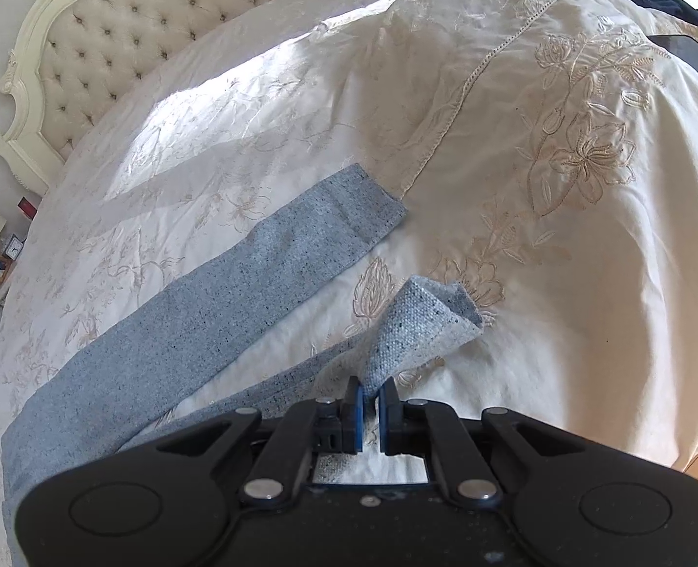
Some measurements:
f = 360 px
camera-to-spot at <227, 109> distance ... 0.697m
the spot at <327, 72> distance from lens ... 0.561m
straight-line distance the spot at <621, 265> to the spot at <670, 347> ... 0.059m
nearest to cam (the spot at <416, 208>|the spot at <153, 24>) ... The spot at <416, 208>
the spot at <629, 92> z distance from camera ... 0.154m
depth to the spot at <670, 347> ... 0.144m
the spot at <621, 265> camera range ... 0.163m
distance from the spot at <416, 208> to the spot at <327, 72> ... 0.409m
